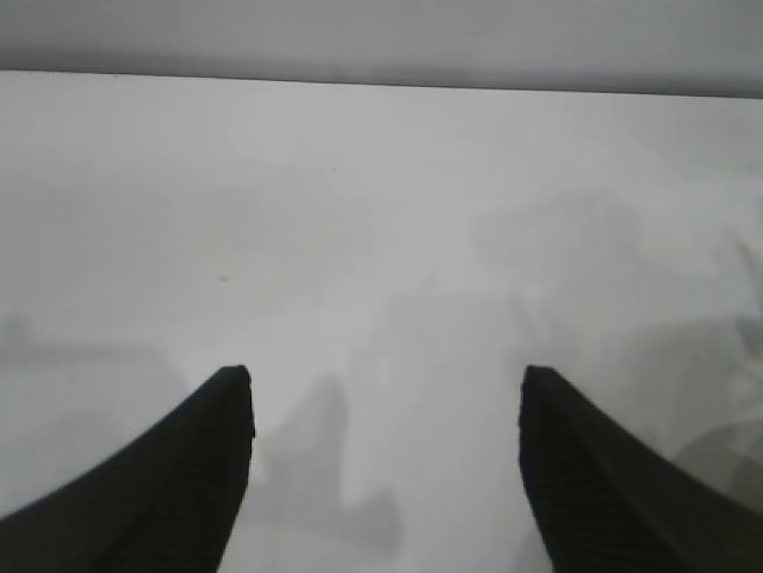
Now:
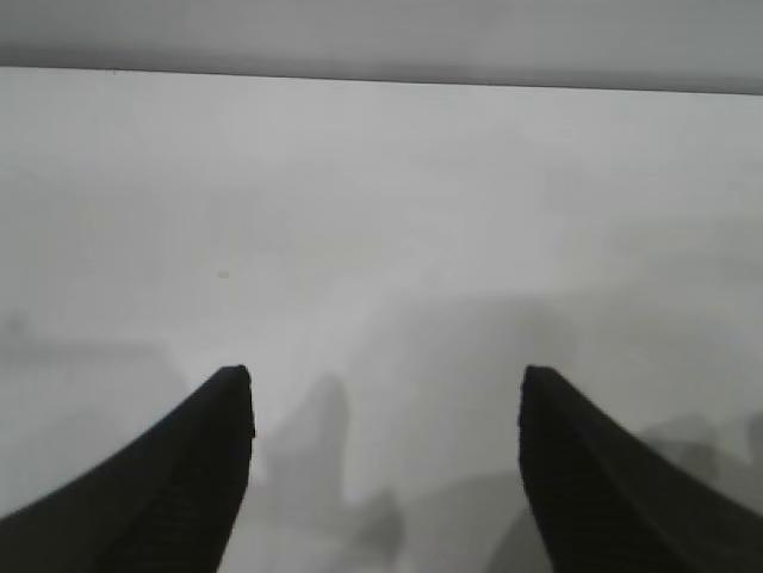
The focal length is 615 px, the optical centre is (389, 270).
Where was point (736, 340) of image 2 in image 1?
[736, 342]
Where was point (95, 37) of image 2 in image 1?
[97, 41]
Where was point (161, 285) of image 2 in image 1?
[162, 287]
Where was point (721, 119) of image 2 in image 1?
[721, 122]
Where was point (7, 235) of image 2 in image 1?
[9, 237]
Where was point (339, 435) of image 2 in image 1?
[338, 435]
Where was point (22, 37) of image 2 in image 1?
[24, 41]
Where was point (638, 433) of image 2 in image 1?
[638, 434]
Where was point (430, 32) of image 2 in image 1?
[430, 36]
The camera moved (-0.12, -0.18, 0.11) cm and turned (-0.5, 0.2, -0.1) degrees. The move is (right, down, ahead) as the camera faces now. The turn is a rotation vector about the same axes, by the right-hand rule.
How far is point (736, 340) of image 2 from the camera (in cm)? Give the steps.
Match in image 1: (736, 342)
Lens distortion: small
Without the rotation = (736, 342) rotated by (0.5, -0.2, 0.1) degrees = (733, 337)
Shift in x = 733 - 736 = -3 px, too small to triangulate
Depth by eye ≈ 33.8 cm
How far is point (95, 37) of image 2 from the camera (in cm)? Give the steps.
Match in image 1: (97, 41)
Lens distortion: small
Without the rotation = (97, 41) rotated by (0.5, -0.2, 0.1) degrees = (94, 34)
Shift in y = 34 - 37 = -3 px, too small to triangulate
Depth by eye ≈ 26.8 cm
